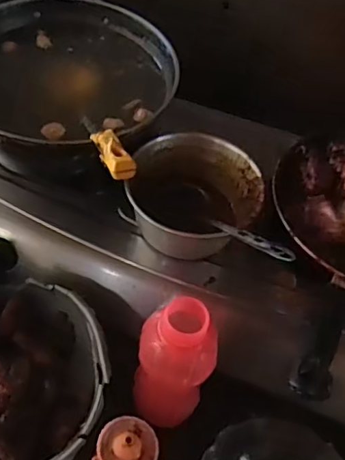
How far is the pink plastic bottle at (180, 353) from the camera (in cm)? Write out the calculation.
Endpoints: (184, 295), (168, 427)
Real span ≈ 13.8 cm
Span in pixels = √((184 − 168)² + (427 − 295)²) = 133 px
Focal length ≈ 540 px
Depth = focal length × real span / span in pixels = 540 × 13.8 / 133 = 56.0 cm
